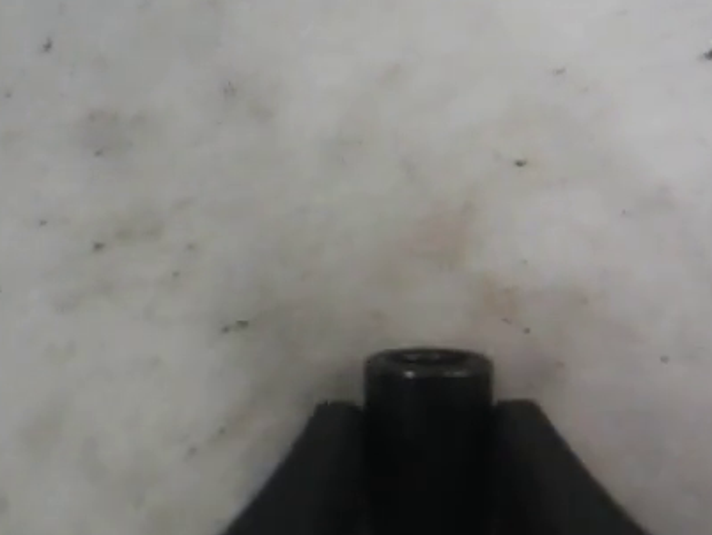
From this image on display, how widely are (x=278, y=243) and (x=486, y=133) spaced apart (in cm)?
3.6

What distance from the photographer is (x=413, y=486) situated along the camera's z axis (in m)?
0.109

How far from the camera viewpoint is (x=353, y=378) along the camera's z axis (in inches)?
5.24

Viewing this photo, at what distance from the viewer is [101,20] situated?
0.130 meters

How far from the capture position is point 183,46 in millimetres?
130

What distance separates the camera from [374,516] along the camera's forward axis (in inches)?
4.43

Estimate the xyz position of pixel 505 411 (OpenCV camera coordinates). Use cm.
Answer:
(1.9, 1.9, 11.2)

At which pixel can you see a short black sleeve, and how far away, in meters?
(427, 503), 0.108 meters

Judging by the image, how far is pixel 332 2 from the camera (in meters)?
0.130

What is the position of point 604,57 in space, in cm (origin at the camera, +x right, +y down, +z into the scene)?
(3.8, -3.2, 13.0)

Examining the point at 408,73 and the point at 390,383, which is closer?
the point at 390,383

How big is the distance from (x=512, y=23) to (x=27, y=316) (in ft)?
0.277

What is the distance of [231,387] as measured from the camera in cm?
13.3

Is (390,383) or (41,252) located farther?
(41,252)

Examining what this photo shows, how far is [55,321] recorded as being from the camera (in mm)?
133

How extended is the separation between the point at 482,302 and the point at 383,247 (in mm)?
17

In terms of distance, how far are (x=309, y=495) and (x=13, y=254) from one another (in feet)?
0.217
